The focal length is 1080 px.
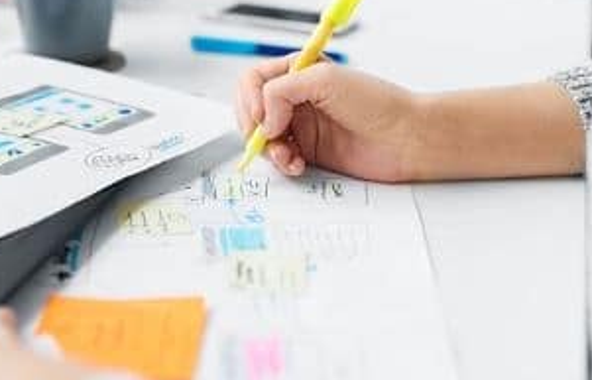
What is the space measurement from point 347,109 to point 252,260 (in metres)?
0.17

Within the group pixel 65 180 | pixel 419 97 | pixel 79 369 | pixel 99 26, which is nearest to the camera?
pixel 79 369

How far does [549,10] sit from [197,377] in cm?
82

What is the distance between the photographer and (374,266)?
587 mm

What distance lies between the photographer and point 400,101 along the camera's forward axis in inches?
28.8

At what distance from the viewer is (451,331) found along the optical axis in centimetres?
53

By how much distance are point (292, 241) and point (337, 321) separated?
0.10 meters

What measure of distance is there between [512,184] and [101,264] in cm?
29

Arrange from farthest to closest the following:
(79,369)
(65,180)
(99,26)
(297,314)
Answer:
1. (99,26)
2. (65,180)
3. (297,314)
4. (79,369)

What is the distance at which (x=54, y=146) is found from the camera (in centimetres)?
67

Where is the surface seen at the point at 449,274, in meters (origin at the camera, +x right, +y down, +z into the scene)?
(0.08, 0.05, 0.59)

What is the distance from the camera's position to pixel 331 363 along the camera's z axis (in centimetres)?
49

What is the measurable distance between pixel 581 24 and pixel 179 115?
55cm

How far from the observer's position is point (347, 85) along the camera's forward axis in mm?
721

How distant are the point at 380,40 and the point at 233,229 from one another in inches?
18.5

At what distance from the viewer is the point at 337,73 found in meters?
0.72

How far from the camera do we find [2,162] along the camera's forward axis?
2.11ft

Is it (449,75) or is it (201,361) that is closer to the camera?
(201,361)

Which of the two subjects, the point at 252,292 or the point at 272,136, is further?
the point at 272,136

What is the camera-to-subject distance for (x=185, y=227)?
63 centimetres

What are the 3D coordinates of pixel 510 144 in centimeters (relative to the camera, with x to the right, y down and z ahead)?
(14, -3, 73)

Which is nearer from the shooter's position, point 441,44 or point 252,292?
point 252,292

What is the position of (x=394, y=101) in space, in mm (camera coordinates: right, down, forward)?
(65, -59, 729)
